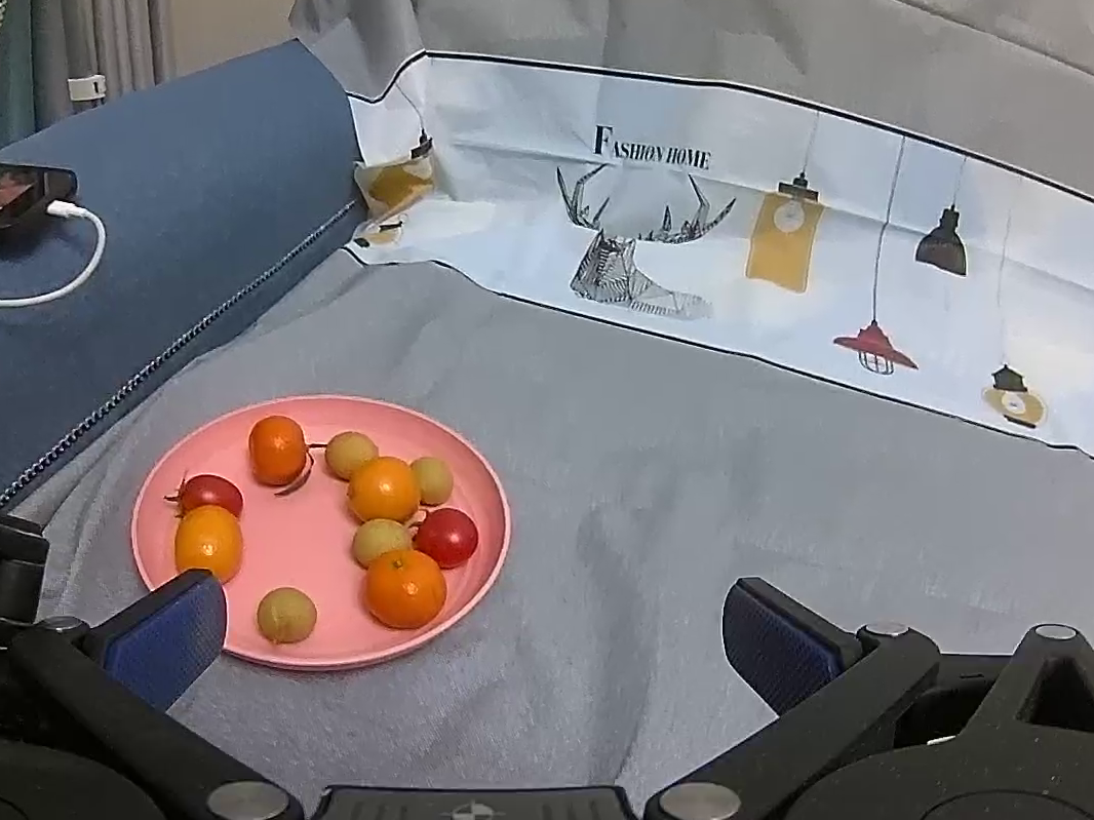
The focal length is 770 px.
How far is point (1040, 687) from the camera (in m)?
0.070
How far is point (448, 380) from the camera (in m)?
0.533
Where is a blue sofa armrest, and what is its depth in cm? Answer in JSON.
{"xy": [218, 177], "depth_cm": 51.2}
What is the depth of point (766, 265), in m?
0.676
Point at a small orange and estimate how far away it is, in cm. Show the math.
Pixel: (406, 589)
Opposite edges: (364, 589), (445, 589)
Apparent span = 445 − 364 = 81 px
Actual span ≈ 3.8 cm
Distance from the camera = focal length × actual span / apparent span = 770 × 3.8 / 81 = 36.1 cm
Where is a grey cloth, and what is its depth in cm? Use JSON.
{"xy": [663, 473], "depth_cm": 46.9}
